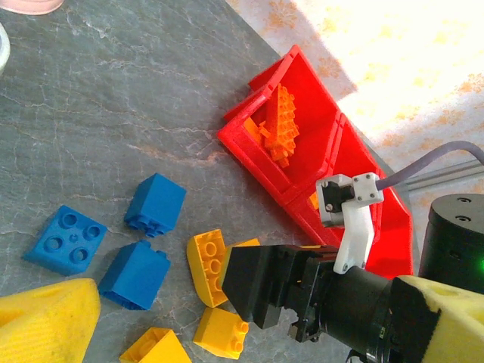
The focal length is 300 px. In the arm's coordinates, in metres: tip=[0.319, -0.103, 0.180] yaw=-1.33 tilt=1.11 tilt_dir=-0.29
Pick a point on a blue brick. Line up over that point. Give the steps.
Blue brick: pixel (64, 249)
Spot straight below the gripper: (69, 306)
Gap right in the picture: about -0.020 m
Gap up in the picture: about 0.030 m
Picture right, in the arm's axes = (cos(yaw), sin(yaw)) = (cos(-1.33), sin(-1.33)) = (0.238, -0.971)
Picture up, in the arm's axes = (-sin(yaw), cos(yaw)) = (0.971, 0.238)
Move = gap right * picture right + gap up * picture up = -0.020 * (0.238, -0.971) + 0.030 * (0.971, 0.238) = (0.024, 0.027) m
Goal = tip + move = (0.319, -0.103) + (0.024, 0.027) = (0.343, -0.076) m
Length of the move = sqrt(0.024^2 + 0.027^2) = 0.036 m
Lined up before moving (within 0.02 m)? 0.036 >= 0.02, so no
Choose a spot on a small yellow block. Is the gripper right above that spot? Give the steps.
Small yellow block: pixel (221, 333)
Spot straight below the gripper: (69, 306)
Gap right in the picture: about 0.118 m
Gap up in the picture: about -0.020 m
Picture right, in the arm's axes = (cos(yaw), sin(yaw)) = (cos(-1.33), sin(-1.33)) = (0.238, -0.971)
Picture up, in the arm's axes = (-sin(yaw), cos(yaw)) = (0.971, 0.238)
Move = gap right * picture right + gap up * picture up = 0.118 * (0.238, -0.971) + (-0.020) * (0.971, 0.238) = (0.009, -0.119) m
Goal = tip + move = (0.319, -0.103) + (0.009, -0.119) = (0.328, -0.222) m
Length of the move = sqrt(0.009^2 + (-0.119)^2) = 0.119 m
Lined up (within 0.02 m)? 0.119 >= 0.02, so no
